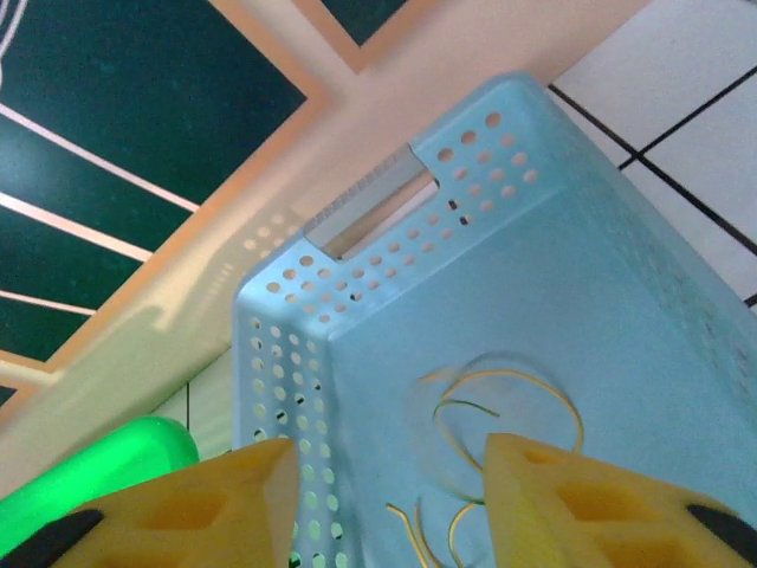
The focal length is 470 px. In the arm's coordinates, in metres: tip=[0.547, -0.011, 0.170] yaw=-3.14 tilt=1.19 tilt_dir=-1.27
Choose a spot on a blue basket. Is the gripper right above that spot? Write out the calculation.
Blue basket: at (537, 259)
Spot straight below the gripper: (606, 542)
Gap right in the image: about 0.004 m
Gap up in the image: about 0.140 m
Image right, in the arm's axes = (cos(yaw), sin(yaw)) = (cos(-3.14), sin(-3.14)) = (-1.000, -0.002)
Image up, in the arm's axes = (-sin(yaw), cos(yaw)) = (0.002, -1.000)
Move = gap right * image right + gap up * image up = 0.004 * (-1.000, -0.002) + 0.140 * (0.002, -1.000) = (-0.004, -0.140) m
Goal = tip + move = (0.547, -0.011) + (-0.004, -0.140) = (0.543, -0.151) m
Distance to move = sqrt((-0.004)^2 + (-0.140)^2) = 0.140 m
Lined up (within 0.02 m)? 0.140 >= 0.02, so no
